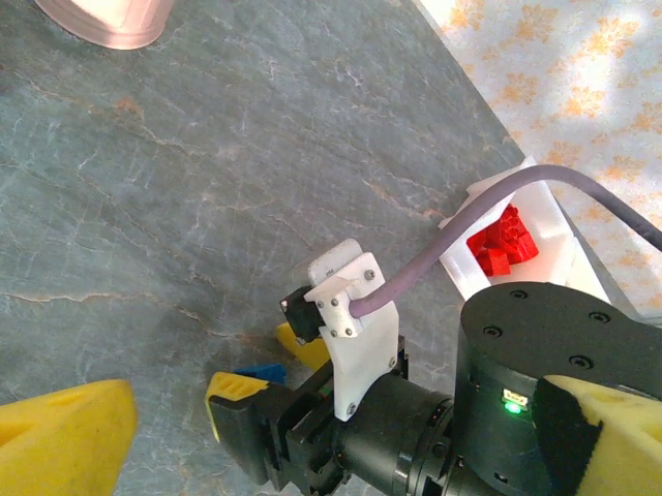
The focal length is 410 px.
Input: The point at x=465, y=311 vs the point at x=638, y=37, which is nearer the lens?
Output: The point at x=465, y=311.
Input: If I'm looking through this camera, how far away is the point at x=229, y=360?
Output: Approx. 28.2cm.
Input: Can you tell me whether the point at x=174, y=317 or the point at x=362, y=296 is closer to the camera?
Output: The point at x=362, y=296.
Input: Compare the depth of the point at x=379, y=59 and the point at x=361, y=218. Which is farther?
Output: The point at x=379, y=59.
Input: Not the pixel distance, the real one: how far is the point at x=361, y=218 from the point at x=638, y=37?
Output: Approx. 45.5cm.
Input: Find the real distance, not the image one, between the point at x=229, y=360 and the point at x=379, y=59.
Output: Approx. 38.0cm.
